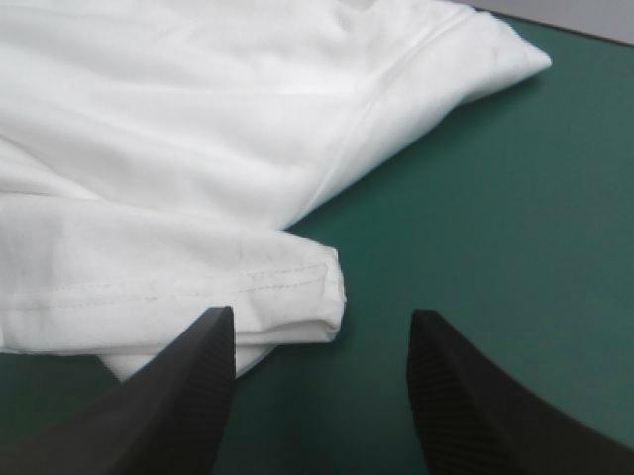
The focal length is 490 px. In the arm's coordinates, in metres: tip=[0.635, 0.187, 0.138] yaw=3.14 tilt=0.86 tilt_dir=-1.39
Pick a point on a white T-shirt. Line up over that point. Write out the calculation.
White T-shirt: pixel (172, 131)
Going straight down, the gripper lands at: (347, 375)
Offset right in the image ≈ -0.069 m
Offset up in the image ≈ 0.096 m
Image right, in the arm's axes = (cos(yaw), sin(yaw)) = (cos(3.14), sin(3.14)) = (-1.000, 0.002)
Image up, in the arm's axes = (-sin(yaw), cos(yaw)) = (-0.002, -1.000)
Move = offset right · image right + offset up · image up = -0.069 · (-1.000, 0.002) + 0.096 · (-0.002, -1.000) = (0.069, -0.096) m
Goal = tip + move = (0.635, 0.187) + (0.069, -0.096) = (0.704, 0.091) m
Length of the move = √(0.069² + (-0.096)²) = 0.118 m
Lined up before the move (within 0.02 m)? 0.118 ≥ 0.02, so no
